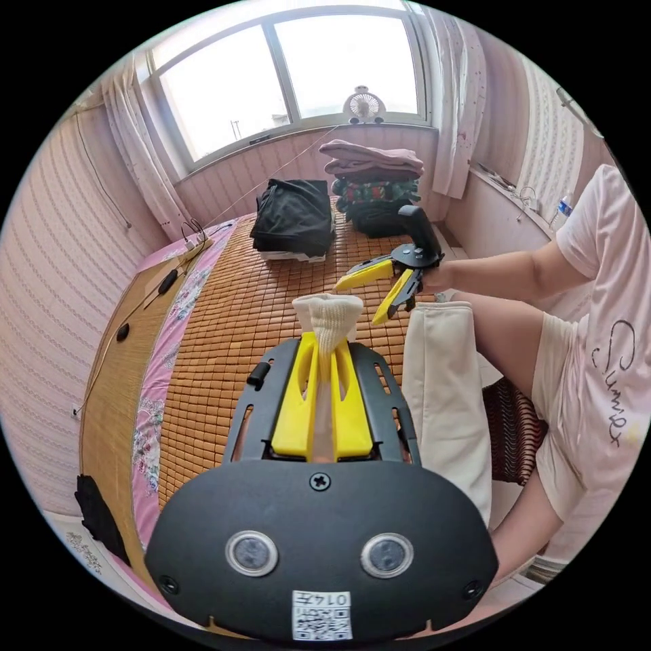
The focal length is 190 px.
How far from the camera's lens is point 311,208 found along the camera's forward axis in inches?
23.24

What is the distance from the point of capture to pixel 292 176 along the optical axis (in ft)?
4.057

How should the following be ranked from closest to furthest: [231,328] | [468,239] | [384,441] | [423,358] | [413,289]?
[384,441] → [413,289] → [423,358] → [231,328] → [468,239]

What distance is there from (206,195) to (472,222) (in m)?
2.314

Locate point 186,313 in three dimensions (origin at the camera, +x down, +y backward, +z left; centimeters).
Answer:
(-7.6, -65.8, 58.3)

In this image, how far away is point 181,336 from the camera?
601 mm

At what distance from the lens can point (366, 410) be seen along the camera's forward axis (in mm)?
75

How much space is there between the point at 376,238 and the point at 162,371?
3.123 ft

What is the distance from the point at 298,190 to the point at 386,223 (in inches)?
13.79

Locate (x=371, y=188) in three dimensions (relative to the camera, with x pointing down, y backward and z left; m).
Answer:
(-0.510, -0.560, -0.156)

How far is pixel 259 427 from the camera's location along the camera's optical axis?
6.5cm

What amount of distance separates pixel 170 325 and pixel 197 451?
54.3 cm

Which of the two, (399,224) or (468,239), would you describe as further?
(468,239)

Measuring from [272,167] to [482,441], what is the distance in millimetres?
1940

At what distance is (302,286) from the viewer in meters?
0.607

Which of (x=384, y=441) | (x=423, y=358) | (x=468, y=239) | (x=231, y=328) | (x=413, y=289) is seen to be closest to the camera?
(x=384, y=441)

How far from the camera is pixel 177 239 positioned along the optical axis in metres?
1.363

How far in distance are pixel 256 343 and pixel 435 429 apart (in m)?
0.498

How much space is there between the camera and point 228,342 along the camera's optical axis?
543 millimetres

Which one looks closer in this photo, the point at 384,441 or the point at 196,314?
the point at 384,441

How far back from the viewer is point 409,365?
407 millimetres

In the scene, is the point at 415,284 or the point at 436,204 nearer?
the point at 415,284

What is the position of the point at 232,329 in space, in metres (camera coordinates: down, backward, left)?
(-0.007, -0.566, 0.305)
